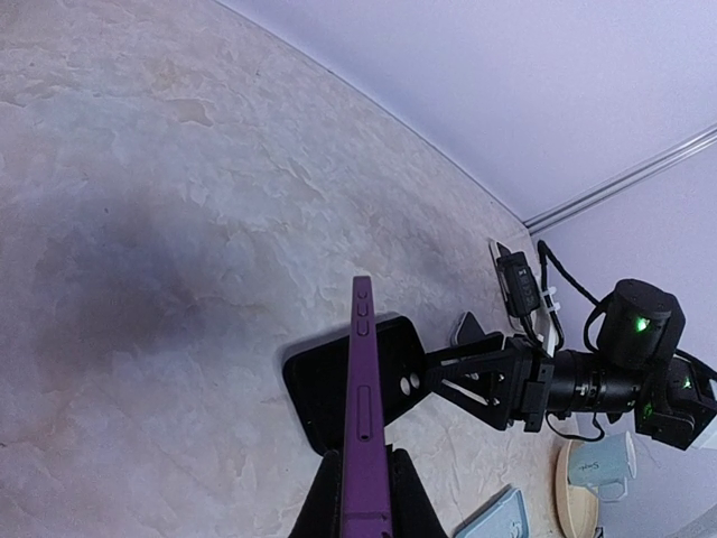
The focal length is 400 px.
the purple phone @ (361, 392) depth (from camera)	86 millimeters
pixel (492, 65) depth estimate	511 millimeters
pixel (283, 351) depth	262 millimeters
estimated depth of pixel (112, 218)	204 millimeters
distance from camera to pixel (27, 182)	167 millimeters
